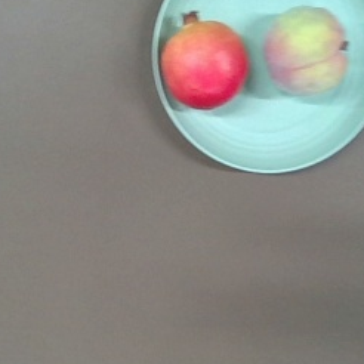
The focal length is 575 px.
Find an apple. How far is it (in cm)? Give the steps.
Position in the image: (203, 65)
Opposite edges: (176, 99), (233, 30)
Size in the image = sqrt((233 - 176)^2 + (99 - 30)^2) = 89 px
Actual size: about 7.8 cm
Depth = focal length * actual size / size in the image = 575 * 7.8 / 89 = 50.4 cm
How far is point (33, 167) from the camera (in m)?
0.576
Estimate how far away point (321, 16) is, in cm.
48.7
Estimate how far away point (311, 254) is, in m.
0.607
